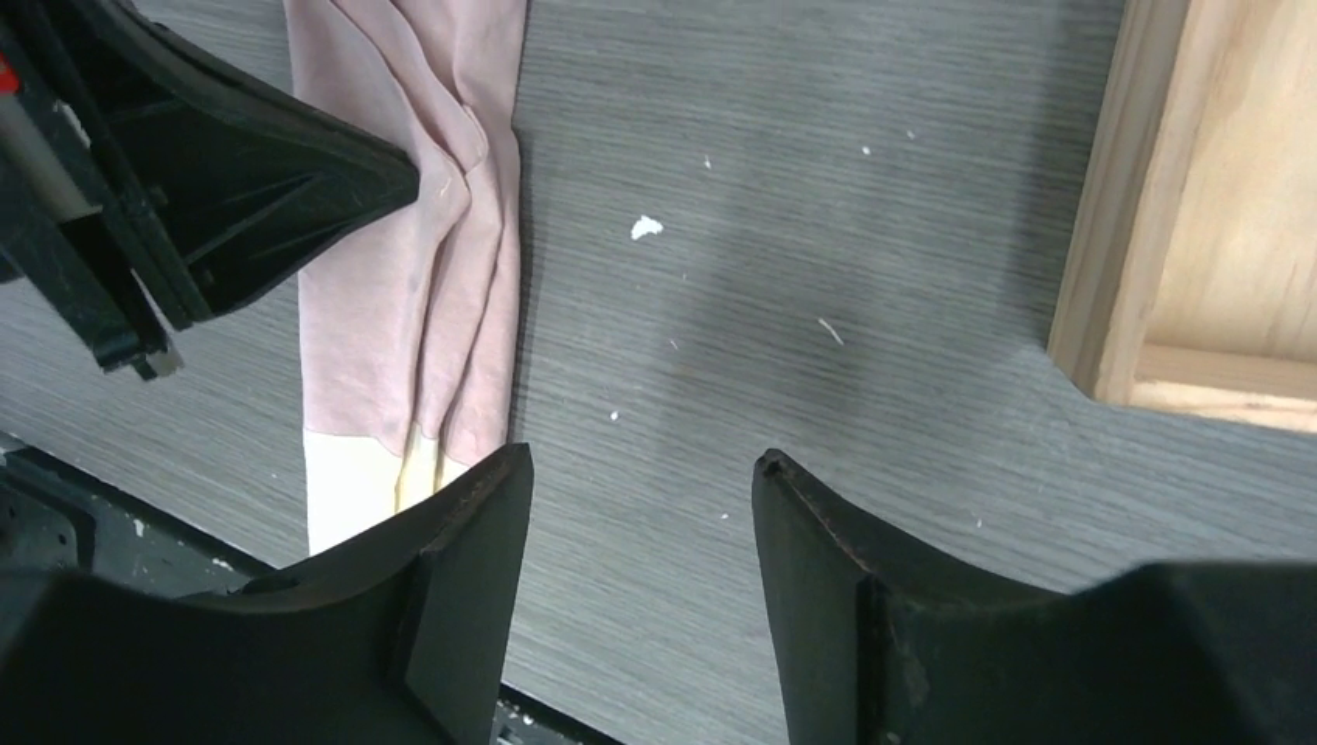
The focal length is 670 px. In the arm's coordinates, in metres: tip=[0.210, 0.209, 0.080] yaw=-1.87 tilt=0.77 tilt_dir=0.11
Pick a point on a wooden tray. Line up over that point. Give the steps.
Wooden tray: at (1187, 306)
Spot straight below the gripper: (719, 400)
Gap right in the picture: about 0.118 m
Gap up in the picture: about 0.033 m
Picture right, in the arm's axes = (cos(yaw), sin(yaw)) = (cos(-1.87), sin(-1.87)) = (-0.295, -0.956)
Picture up, in the arm's axes = (-sin(yaw), cos(yaw)) = (0.956, -0.295)
Move = gap right * picture right + gap up * picture up = 0.118 * (-0.295, -0.956) + 0.033 * (0.956, -0.295) = (-0.003, -0.123) m
Target = tip + move = (0.210, 0.209) + (-0.003, -0.123) = (0.207, 0.086) m
Distance to move = sqrt((-0.003)^2 + (-0.123)^2) = 0.123 m
Lined up before the move (within 0.02 m)? 0.123 >= 0.02, so no
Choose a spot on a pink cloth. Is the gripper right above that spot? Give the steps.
Pink cloth: at (404, 62)
Spot straight below the gripper: (719, 400)
Gap right in the picture: about -0.110 m
Gap up in the picture: about 0.110 m
Picture right, in the arm's axes = (cos(yaw), sin(yaw)) = (cos(-1.87), sin(-1.87)) = (-0.295, -0.956)
Picture up, in the arm's axes = (-sin(yaw), cos(yaw)) = (0.956, -0.295)
Move = gap right * picture right + gap up * picture up = -0.110 * (-0.295, -0.956) + 0.110 * (0.956, -0.295) = (0.138, 0.073) m
Target = tip + move = (0.210, 0.209) + (0.138, 0.073) = (0.348, 0.282) m
Distance to move = sqrt(0.138^2 + 0.073^2) = 0.156 m
Lined up (within 0.02 m)? 0.156 >= 0.02, so no
